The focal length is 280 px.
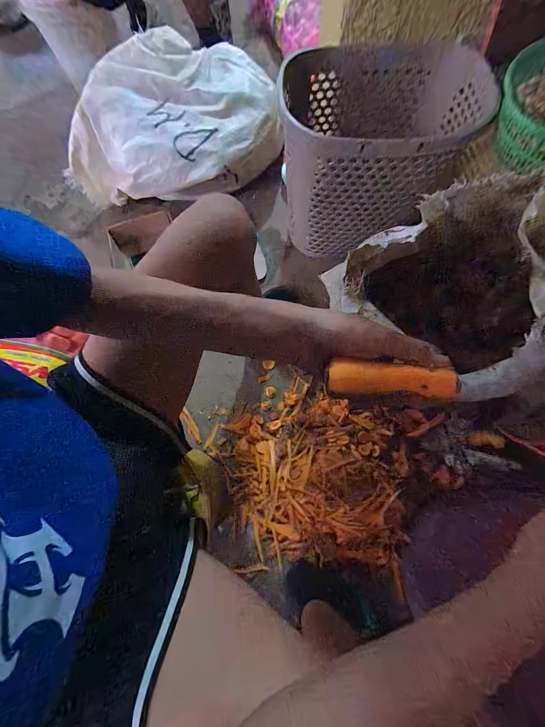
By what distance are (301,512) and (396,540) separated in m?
0.225

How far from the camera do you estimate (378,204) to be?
68.7 cm

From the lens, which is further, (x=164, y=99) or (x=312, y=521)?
(x=164, y=99)

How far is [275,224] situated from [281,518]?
3.004ft

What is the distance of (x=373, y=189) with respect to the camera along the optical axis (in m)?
0.647

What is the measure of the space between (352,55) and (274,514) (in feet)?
3.631

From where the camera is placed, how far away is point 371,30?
0.609 metres

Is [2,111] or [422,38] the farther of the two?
[2,111]

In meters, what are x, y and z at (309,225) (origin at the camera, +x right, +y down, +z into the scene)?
(0.105, -0.392, 0.784)

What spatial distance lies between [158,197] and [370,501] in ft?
3.484

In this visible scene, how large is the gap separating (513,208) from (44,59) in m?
1.935

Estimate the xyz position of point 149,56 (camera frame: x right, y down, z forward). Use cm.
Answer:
(-34.4, -85.6, 77.0)

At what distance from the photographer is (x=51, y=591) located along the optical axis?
0.166m

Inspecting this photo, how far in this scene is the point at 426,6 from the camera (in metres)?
0.600

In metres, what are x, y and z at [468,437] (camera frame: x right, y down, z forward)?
(0.472, 0.178, 0.662)

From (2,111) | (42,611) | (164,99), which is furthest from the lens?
(2,111)

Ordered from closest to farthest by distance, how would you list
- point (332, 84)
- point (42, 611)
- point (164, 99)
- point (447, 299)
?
point (42, 611) < point (447, 299) < point (332, 84) < point (164, 99)

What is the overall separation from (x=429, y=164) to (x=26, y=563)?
0.843 m

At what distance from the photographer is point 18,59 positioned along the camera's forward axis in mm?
1308

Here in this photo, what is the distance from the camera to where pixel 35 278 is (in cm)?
25.7

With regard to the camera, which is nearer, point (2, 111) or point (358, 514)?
point (358, 514)

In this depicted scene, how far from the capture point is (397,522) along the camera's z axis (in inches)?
25.11

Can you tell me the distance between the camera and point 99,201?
974mm
